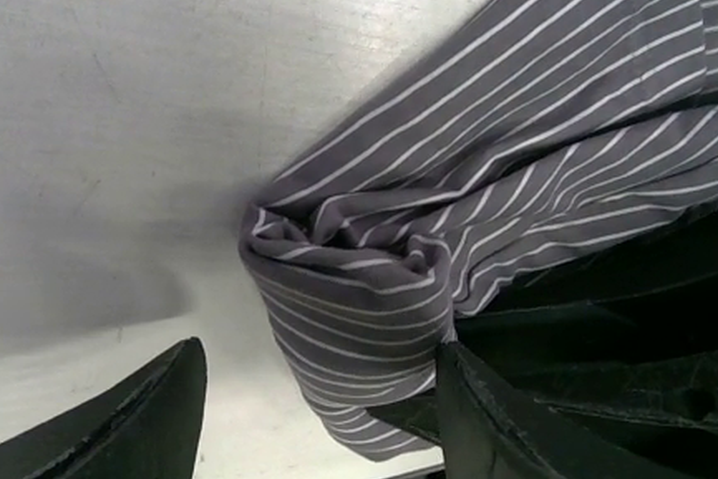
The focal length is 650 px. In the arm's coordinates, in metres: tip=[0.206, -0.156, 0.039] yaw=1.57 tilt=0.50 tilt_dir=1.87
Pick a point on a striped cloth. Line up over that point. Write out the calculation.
Striped cloth: at (625, 88)
Where the gripper would land: (315, 340)
Error right in the image ≈ 0.099 m
Error up in the image ≈ 0.033 m
Image right, in the arm's axes = (cos(yaw), sin(yaw)) = (cos(1.57), sin(1.57)) = (0.001, 1.000)
Image up, in the arm's axes = (-sin(yaw), cos(yaw)) = (-1.000, 0.001)
Move = error right * image right + error up * image up = 0.099 * (0.001, 1.000) + 0.033 * (-1.000, 0.001) = (-0.033, 0.099) m
New position = tip + move = (0.206, -0.156) + (-0.033, 0.099) = (0.173, -0.057) m
Length of the move = sqrt((-0.033)^2 + 0.099^2) = 0.104 m
Already lined up (within 0.02 m)? 0.104 >= 0.02, so no
